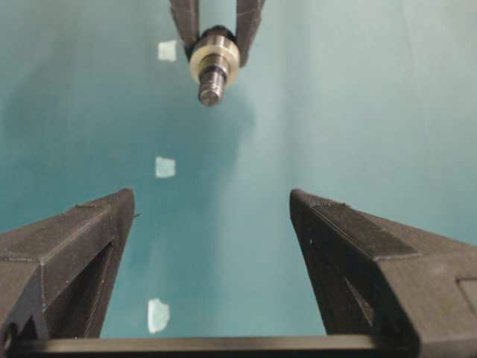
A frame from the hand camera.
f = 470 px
how wide would u say the small pale scrap at pixel column 158, row 309 is
(Unit: cm) Round it. Write numbers in words.
one centimetre
Tell me the distance from the camera to the small pale scrap at pixel column 158, row 309. (Unit: cm) Round it. Write numbers in words.
twenty-four centimetres
